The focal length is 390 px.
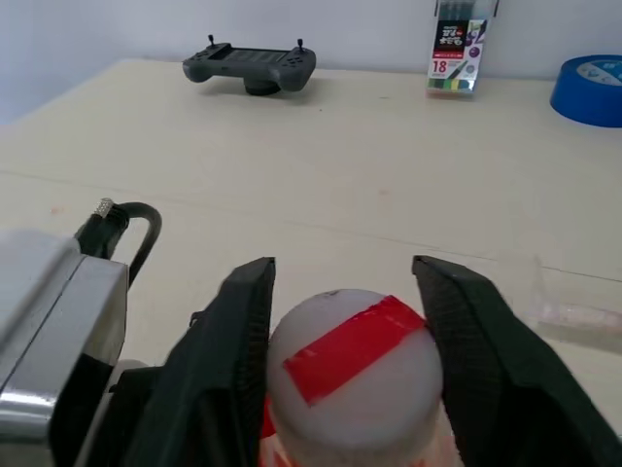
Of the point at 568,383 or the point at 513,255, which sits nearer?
the point at 568,383

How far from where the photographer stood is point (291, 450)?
0.076m

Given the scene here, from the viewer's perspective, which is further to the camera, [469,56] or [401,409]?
[469,56]

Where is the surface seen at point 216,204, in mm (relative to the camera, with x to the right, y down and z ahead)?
(-97, -31, 416)

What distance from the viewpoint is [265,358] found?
79 mm

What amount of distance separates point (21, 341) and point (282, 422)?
0.051 meters

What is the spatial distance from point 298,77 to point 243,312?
1.709 ft

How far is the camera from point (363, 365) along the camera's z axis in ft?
0.246

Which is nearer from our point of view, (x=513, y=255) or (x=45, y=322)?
(x=45, y=322)

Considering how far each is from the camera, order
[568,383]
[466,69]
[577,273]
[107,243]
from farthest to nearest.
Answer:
[466,69]
[577,273]
[107,243]
[568,383]

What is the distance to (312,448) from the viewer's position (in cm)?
7.1

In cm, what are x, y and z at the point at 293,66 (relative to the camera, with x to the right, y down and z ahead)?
(-1.6, -23.4, 53.5)

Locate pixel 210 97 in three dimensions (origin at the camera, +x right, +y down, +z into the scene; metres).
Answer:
(-0.154, -0.219, 0.617)

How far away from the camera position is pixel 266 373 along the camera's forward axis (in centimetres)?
7.9

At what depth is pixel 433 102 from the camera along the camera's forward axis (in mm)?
542

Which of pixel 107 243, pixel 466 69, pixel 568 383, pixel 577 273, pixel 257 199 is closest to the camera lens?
pixel 568 383

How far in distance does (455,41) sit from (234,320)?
1.836ft

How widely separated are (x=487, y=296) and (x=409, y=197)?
33.2 cm

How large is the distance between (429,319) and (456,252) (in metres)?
0.265

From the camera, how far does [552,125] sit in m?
0.475

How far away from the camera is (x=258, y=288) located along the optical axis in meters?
0.081

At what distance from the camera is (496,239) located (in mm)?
341
